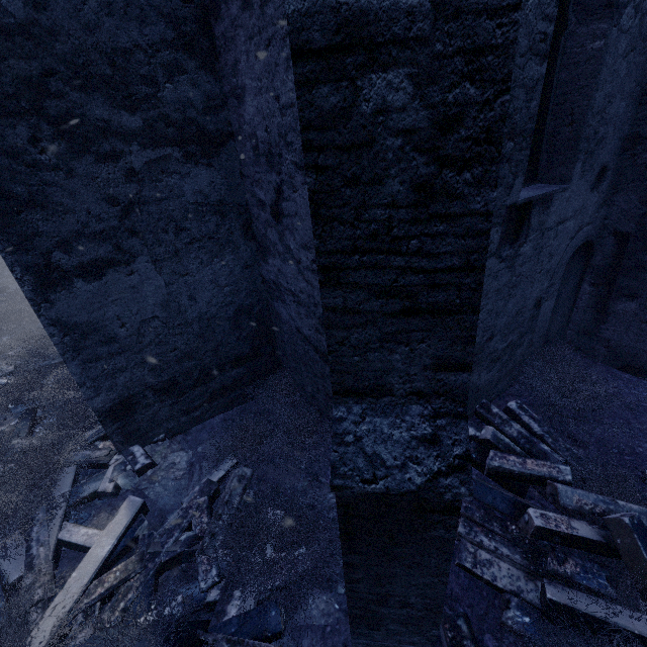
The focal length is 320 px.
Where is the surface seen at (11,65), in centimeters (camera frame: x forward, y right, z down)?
(261, -252, -208)

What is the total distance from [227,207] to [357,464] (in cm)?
346

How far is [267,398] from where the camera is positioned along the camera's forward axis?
15.9 feet

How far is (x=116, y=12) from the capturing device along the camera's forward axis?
9.31ft

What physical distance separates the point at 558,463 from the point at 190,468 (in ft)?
13.8

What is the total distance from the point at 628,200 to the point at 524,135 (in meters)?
2.65

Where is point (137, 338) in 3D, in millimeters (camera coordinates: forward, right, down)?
(3863, -2215, 175)

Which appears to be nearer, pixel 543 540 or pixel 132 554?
pixel 543 540

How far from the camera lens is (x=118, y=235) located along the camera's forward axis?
3.40 m

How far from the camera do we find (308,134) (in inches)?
40.9

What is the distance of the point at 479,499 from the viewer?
3.29 m

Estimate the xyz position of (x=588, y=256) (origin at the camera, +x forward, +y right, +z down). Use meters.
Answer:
(4.73, 3.88, -0.98)

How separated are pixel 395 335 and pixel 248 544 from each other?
2772 millimetres

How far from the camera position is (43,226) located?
3.06 meters

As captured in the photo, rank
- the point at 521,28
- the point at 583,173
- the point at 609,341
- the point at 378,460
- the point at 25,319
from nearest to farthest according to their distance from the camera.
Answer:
the point at 378,460 → the point at 521,28 → the point at 583,173 → the point at 609,341 → the point at 25,319

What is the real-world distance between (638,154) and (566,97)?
155cm

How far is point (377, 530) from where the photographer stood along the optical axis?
1.72 metres

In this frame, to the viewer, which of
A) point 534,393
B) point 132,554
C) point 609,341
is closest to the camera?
point 132,554

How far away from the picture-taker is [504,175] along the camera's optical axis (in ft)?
9.46

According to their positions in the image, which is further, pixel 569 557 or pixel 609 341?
pixel 609 341

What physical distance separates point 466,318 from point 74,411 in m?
5.50

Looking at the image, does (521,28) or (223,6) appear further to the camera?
(223,6)

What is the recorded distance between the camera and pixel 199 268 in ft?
13.1
